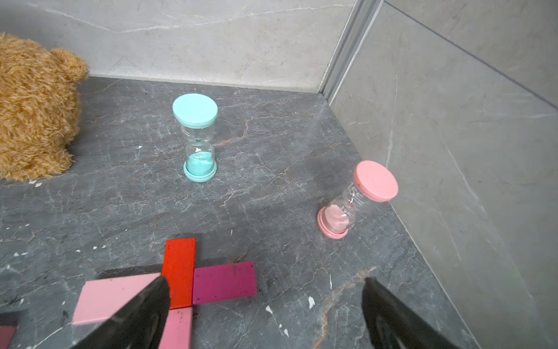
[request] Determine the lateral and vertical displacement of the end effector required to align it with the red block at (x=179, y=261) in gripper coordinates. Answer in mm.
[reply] To center the red block at (x=179, y=261) on the tool axis, the gripper moves 90 millimeters to the left and 69 millimeters down.
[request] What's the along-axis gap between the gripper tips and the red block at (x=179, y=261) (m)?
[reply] Close to 0.074 meters.
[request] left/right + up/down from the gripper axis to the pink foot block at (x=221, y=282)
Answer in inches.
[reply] The gripper should go 1.8 inches to the left and 3.3 inches down.
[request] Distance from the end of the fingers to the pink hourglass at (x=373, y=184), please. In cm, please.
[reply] 14.4 centimeters in a straight line.
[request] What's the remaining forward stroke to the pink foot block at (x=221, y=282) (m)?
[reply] 0.064 meters ahead.
